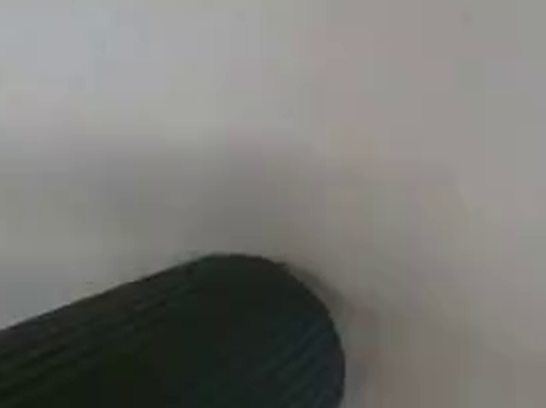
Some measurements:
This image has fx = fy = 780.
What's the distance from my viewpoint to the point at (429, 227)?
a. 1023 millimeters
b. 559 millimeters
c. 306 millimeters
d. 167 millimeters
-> c. 306 millimeters
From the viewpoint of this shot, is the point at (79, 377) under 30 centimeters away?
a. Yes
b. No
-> a. Yes
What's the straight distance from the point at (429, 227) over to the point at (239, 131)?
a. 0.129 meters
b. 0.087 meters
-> b. 0.087 meters
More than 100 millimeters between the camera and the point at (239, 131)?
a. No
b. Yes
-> b. Yes
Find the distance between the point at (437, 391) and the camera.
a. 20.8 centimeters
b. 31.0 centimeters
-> b. 31.0 centimeters
